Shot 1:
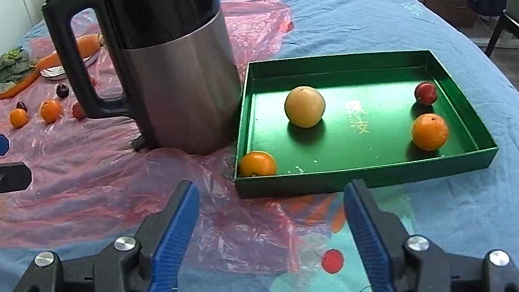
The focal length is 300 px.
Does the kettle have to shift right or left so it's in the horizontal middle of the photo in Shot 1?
Right.
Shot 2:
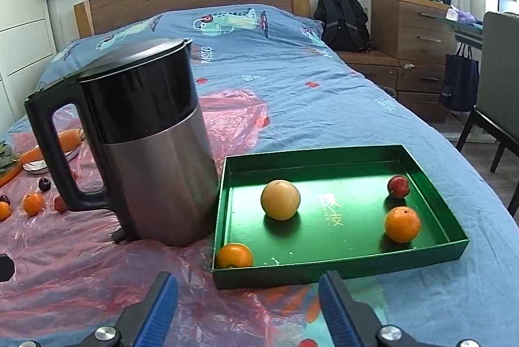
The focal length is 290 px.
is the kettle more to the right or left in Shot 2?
Left.
